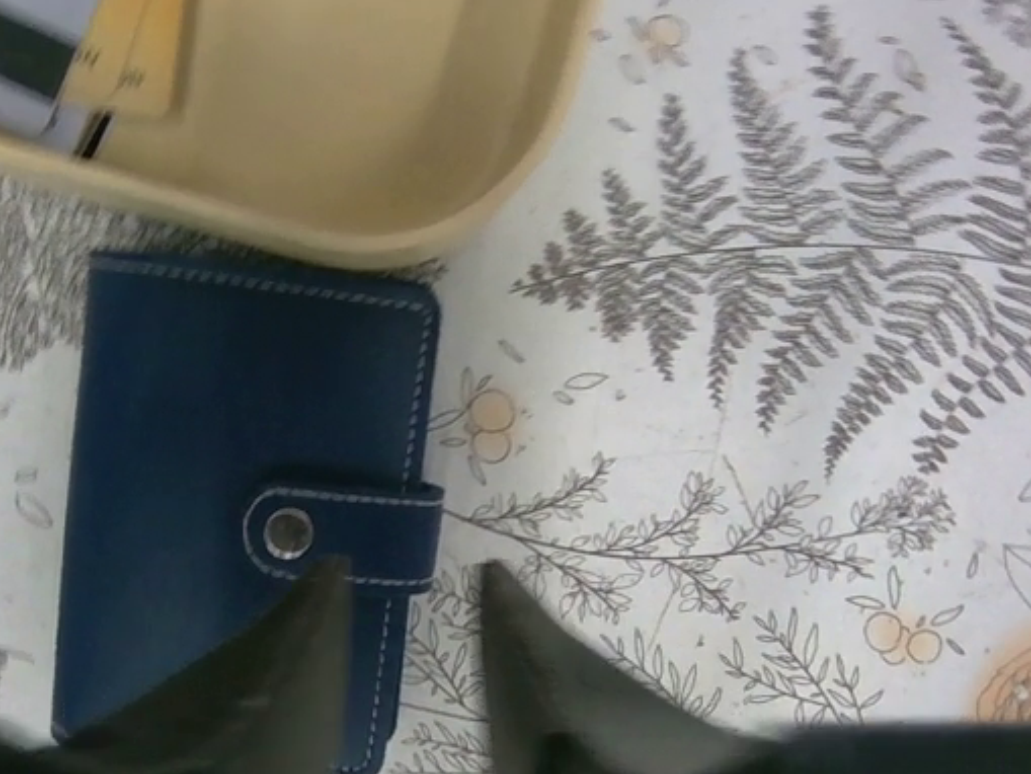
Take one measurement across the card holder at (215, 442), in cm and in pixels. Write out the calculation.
Physical size: about 7.7 cm
Opposite edges: (67, 498), (438, 533)
Apparent size = sqrt((438 - 67)^2 + (533 - 498)^2) = 373 px
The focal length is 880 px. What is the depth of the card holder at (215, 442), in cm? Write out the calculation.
Depth = focal length * physical size / apparent size = 880 * 7.7 / 373 = 18.2 cm
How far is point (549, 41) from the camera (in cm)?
18.3
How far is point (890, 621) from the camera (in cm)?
20.2
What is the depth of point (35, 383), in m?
0.195
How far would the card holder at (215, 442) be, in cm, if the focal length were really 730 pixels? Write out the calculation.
Depth = focal length * physical size / apparent size = 730 * 7.7 / 373 = 15.1 cm
